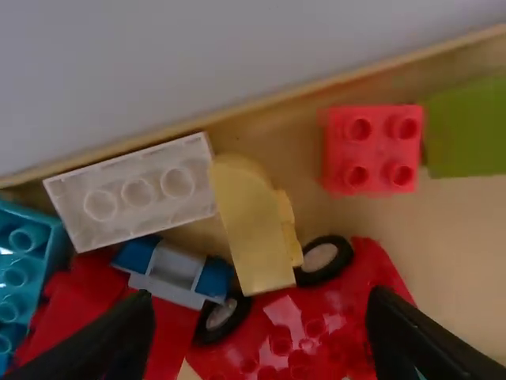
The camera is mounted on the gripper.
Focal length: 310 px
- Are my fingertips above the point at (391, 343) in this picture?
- yes
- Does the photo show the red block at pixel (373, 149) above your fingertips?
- yes
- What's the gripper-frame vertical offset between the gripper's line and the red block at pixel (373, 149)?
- up: 3.7 centimeters
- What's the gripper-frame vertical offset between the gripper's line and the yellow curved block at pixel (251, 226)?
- up: 1.5 centimeters
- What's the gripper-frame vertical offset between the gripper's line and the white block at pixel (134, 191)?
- up: 1.8 centimeters
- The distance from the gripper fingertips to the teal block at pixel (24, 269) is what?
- approx. 9.7 centimeters
